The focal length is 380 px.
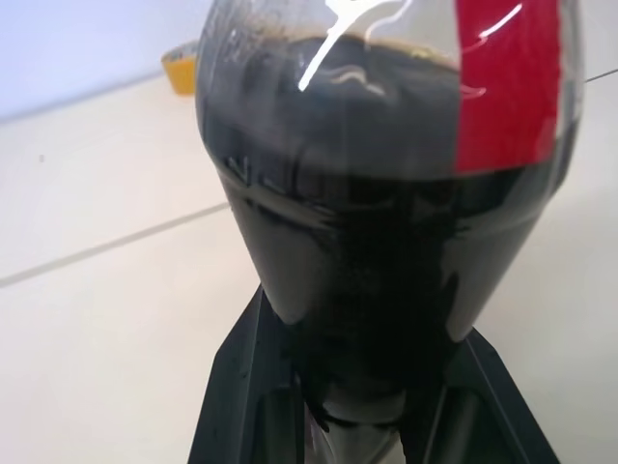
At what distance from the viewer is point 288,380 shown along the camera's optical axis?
6.1 cm

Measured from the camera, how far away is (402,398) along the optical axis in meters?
0.07

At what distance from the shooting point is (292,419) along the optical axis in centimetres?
6.1

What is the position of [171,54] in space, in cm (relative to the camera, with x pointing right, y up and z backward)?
(-17.3, 22.4, -47.6)

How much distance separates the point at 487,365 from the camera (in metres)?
0.07

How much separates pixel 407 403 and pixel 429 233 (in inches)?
1.36

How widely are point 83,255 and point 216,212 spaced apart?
0.310 ft

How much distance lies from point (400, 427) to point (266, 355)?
1.18 inches

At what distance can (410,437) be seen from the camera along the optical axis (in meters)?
0.07

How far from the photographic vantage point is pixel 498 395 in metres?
0.06

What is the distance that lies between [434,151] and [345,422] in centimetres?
5.0

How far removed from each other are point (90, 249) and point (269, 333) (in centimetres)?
23.5

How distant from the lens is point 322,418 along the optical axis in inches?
2.77

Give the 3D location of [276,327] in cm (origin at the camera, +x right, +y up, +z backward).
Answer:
(-0.6, -1.7, -7.1)

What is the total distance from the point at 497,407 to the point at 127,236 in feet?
0.82

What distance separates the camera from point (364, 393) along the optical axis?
0.210 ft

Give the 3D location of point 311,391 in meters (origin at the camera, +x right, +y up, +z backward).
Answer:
(0.000, -0.028, -0.068)

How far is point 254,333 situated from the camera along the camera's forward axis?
6.9 cm
